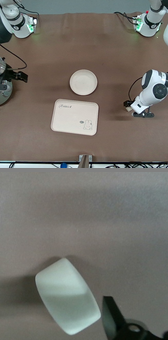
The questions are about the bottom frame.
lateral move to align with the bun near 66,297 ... Right: 1.6 cm.
